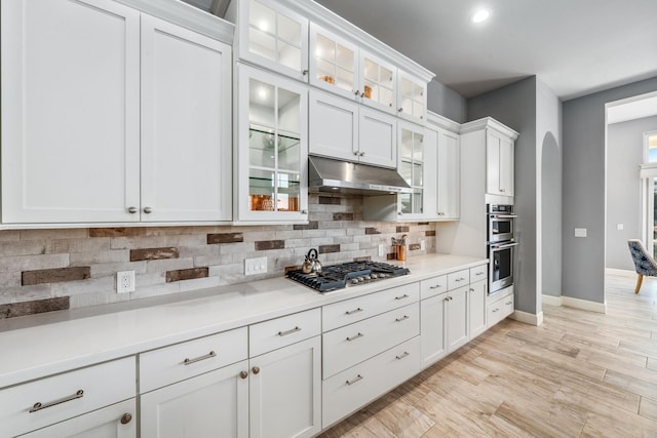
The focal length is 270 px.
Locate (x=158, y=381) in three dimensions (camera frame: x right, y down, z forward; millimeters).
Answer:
(-697, 665, 1119)

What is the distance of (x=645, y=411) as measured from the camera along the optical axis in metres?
1.95

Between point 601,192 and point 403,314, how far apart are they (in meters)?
3.89

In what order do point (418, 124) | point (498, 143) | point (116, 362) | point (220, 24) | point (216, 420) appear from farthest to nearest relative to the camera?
1. point (498, 143)
2. point (418, 124)
3. point (220, 24)
4. point (216, 420)
5. point (116, 362)

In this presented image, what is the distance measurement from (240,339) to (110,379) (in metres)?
0.49

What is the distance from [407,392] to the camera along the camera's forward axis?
86.1 inches

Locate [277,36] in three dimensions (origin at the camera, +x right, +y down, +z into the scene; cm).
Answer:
(-32, -116, 174)

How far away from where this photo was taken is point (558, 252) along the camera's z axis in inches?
166

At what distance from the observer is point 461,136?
3.35 metres

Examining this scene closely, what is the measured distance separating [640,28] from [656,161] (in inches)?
185

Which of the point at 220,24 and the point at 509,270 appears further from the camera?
the point at 509,270

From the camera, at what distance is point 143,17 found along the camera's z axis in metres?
1.36

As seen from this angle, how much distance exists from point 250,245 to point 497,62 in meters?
3.37

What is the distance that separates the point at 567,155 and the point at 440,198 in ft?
8.94

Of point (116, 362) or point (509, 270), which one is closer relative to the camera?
point (116, 362)

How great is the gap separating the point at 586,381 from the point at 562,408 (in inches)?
22.6

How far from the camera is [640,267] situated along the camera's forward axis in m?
4.55

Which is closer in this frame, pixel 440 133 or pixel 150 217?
pixel 150 217

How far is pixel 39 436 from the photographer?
927mm

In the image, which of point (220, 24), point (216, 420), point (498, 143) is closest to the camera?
point (216, 420)

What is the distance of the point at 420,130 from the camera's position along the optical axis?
8.91 ft

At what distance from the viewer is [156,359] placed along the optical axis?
1.11 metres

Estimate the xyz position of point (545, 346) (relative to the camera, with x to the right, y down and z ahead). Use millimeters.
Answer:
(2327, 1364, 2926)
